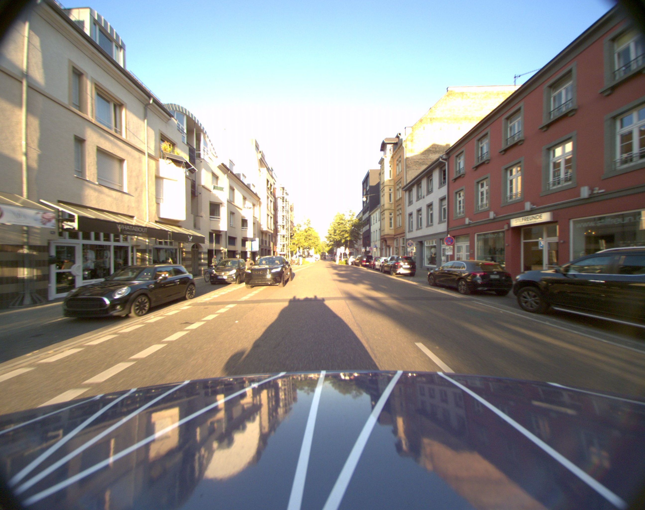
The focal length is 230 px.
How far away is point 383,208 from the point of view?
33140 millimetres

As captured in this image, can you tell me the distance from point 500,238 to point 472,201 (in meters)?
3.04

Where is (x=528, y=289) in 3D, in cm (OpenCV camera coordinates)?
(606, 96, 671)

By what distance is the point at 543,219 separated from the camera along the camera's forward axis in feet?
33.3

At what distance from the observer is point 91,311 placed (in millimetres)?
5576

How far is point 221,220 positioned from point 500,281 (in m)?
20.7

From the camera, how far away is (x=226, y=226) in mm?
20933

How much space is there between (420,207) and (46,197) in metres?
25.4

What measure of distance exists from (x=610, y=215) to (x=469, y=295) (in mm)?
5268

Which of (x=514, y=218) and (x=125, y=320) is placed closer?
(x=125, y=320)

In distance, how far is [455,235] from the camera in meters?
17.3

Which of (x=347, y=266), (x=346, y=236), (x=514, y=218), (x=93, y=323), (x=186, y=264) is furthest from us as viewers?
(x=346, y=236)

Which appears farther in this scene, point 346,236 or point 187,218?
point 346,236

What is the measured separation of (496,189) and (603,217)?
18.5 ft

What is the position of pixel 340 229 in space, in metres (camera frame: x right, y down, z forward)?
(3.16, -5.40, 43.37)

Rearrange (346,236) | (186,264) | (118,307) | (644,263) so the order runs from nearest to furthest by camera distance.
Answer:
(644,263), (118,307), (186,264), (346,236)

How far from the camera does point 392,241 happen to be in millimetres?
32428

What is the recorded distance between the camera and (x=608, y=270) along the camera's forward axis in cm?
472

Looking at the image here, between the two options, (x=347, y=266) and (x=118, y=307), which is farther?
(x=347, y=266)

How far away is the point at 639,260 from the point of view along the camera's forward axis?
4393 mm

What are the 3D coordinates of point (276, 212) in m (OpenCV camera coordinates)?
(-10.10, -9.58, 48.00)

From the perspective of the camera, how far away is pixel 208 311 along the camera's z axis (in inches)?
288

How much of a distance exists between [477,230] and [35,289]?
21311 millimetres
